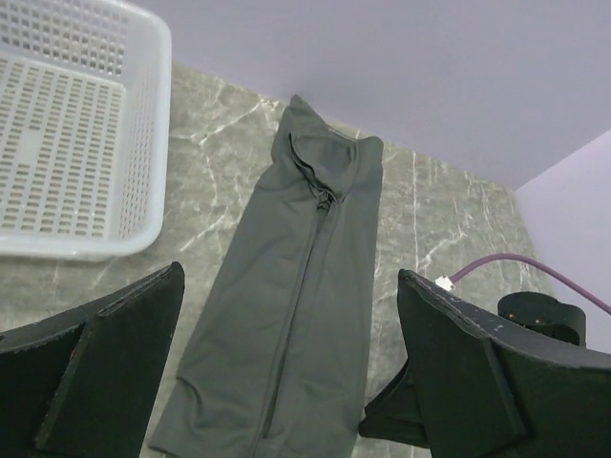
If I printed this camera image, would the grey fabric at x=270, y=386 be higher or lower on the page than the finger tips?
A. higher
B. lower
B.
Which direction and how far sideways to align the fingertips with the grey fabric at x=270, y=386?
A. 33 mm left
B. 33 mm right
A.
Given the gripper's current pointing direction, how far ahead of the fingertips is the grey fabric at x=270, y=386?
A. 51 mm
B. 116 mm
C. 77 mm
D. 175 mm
A.
